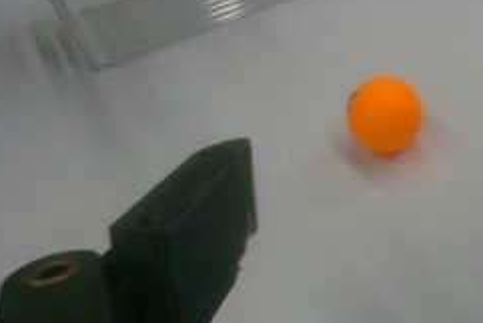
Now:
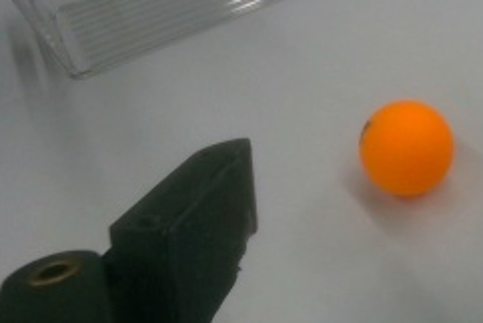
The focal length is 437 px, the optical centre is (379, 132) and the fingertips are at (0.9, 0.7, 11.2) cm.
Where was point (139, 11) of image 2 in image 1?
[151, 13]
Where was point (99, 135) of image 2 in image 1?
[121, 116]
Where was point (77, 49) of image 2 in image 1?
[97, 46]
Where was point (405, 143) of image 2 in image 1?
[384, 107]
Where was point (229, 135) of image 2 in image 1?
[230, 129]
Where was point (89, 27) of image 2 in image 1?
[106, 27]
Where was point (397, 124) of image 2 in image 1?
[377, 94]
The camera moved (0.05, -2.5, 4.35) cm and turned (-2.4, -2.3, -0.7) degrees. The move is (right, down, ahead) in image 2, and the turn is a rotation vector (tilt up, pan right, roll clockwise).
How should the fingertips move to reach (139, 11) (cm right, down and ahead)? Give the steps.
In image 1: (151, 13)
Lens distortion: small
With the camera's turn undone = (151, 13) rotated by (2.4, 2.3, 0.7) degrees = (172, -7)
Parallax in x = 172 - 139 = 33 px
Pixels from centre = 172 - 379 = -207 px
Depth = (focal length × move right - pixels from centre × move ahead) / parallax = (437 × 0.05 - (-207) × 4.35) / 33 = (21.85 - (-900.45)) / 33 = 922.3 / 33 = 27.9 cm
Right of the camera ≈ -15.5 cm
Down from the camera ≈ -7.8 cm
From the fingertips = (right, down, depth) - fingertips = (-15.5, -7.8, 27.9) - (0.9, 0.7, 11.2) = (-16.4, -8.5, 16.7) cm
Between the fingers? no
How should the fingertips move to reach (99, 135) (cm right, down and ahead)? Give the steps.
In image 1: (121, 116)
Lens distortion: small
With the camera's turn undone = (121, 116) rotated by (2.4, 2.3, 0.7) degrees = (144, 95)
Parallax in x = 144 - 99 = 45 px
Pixels from centre = 144 - 379 = -235 px
Depth = (focal length × move right - pixels from centre × move ahead) / parallax = (437 × 0.05 - (-235) × 4.35) / 45 = (21.85 - (-1022.25)) / 45 = 1044.1 / 45 = 23.2 cm
Right of the camera ≈ -15.1 cm
Down from the camera ≈ 0.2 cm
From the fingertips = (right, down, depth) - fingertips = (-15.1, 0.2, 23.2) - (0.9, 0.7, 11.2) = (-16.0, -0.5, 12.0) cm
Between the fingers? no
